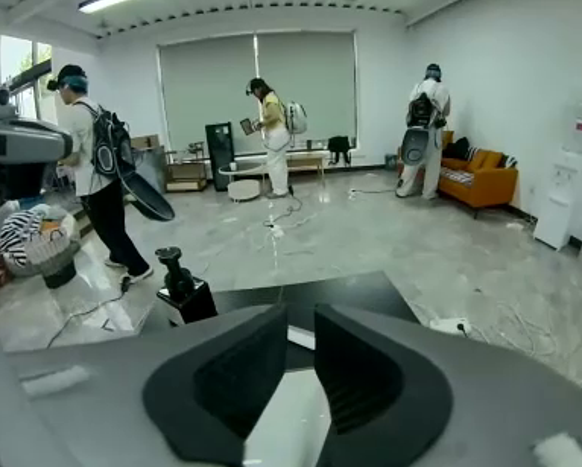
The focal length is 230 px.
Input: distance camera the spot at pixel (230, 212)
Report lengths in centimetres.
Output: 302.5
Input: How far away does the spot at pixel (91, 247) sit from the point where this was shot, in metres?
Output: 2.363
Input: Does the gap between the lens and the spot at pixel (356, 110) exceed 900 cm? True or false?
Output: false
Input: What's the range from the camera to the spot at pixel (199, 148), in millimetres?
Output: 3781
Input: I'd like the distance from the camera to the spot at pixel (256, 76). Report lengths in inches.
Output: 143.7
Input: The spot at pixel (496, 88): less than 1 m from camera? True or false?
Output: false
